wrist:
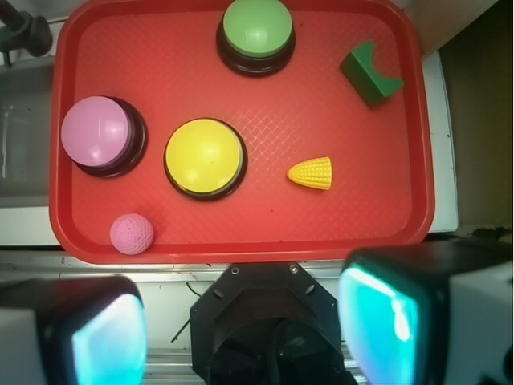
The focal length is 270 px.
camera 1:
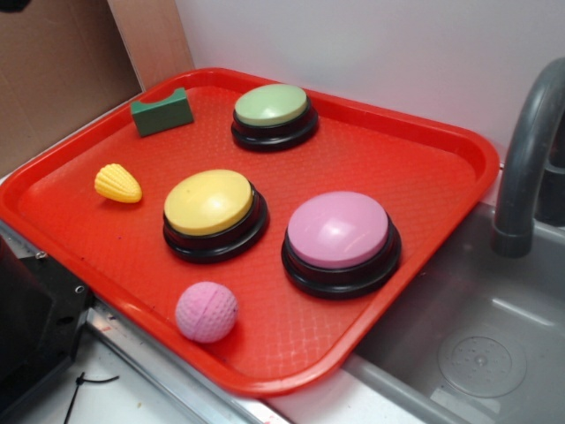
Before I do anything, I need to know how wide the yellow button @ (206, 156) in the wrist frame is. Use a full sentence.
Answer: Measured across, the yellow button @ (206, 156) in the wrist frame comes to 8.0 cm.
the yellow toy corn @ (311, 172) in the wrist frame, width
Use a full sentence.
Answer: Edge to edge, the yellow toy corn @ (311, 172) in the wrist frame spans 2.9 cm.
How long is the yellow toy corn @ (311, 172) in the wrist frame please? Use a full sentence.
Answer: The span of the yellow toy corn @ (311, 172) in the wrist frame along its longest direction is 4.6 cm.
